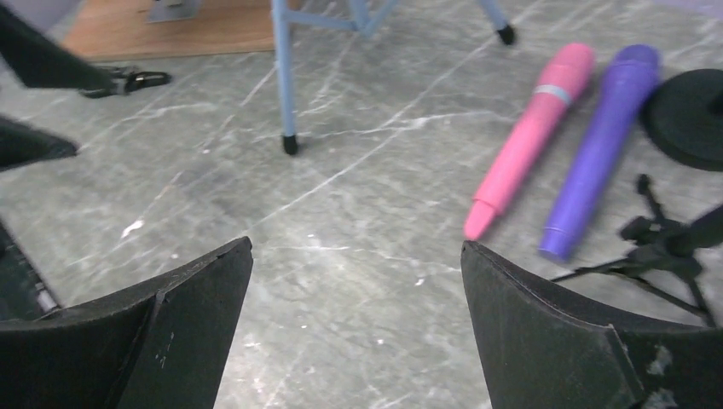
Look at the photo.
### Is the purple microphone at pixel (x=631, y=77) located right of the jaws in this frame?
yep

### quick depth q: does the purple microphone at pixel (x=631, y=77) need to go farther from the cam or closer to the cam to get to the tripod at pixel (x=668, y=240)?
closer

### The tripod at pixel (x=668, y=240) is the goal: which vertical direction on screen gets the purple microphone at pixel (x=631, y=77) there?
down

